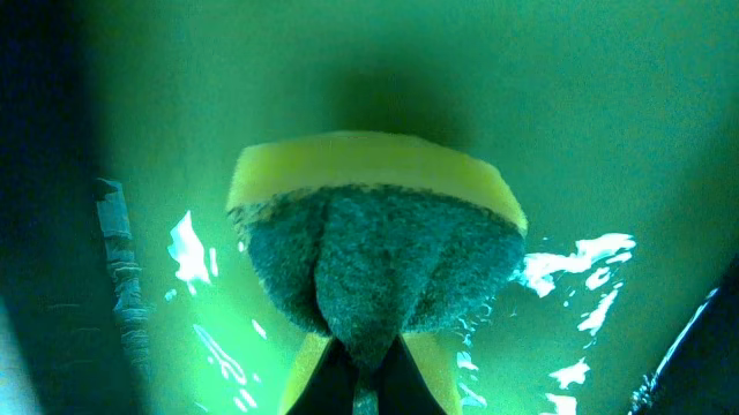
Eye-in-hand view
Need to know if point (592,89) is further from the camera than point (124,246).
no

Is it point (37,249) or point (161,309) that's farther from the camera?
point (161,309)

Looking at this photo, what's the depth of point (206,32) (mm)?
approx. 91 mm

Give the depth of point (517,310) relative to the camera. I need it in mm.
approx. 111 mm

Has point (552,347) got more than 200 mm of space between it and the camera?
no

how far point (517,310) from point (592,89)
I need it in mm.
approx. 64 mm

